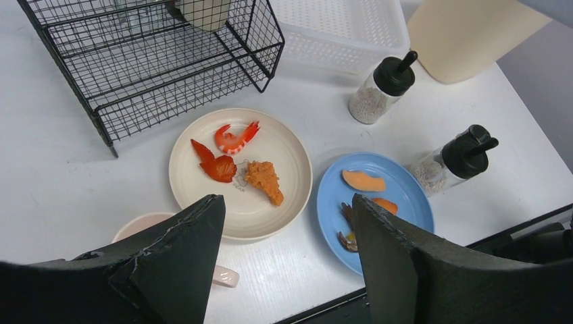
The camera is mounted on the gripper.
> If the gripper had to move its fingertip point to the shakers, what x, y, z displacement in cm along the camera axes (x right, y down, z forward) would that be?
(14.3, -13.7, 32.0)
